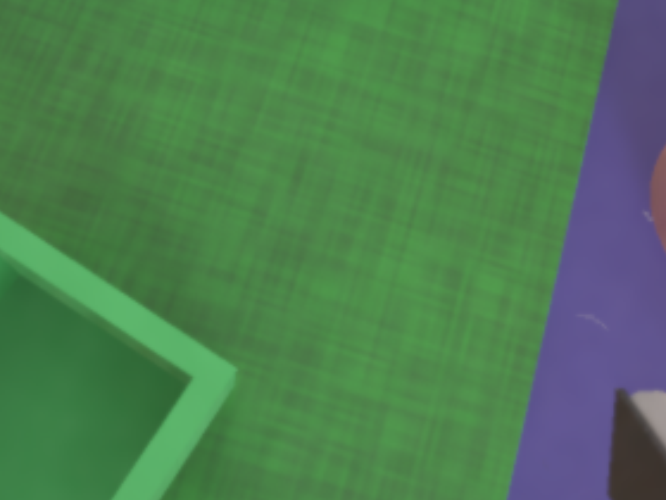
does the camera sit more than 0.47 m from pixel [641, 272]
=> No
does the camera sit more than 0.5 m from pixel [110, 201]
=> No
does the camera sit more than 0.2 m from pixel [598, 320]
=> Yes
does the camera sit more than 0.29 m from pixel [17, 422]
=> No
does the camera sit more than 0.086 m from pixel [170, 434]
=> Yes
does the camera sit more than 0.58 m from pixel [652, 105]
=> No
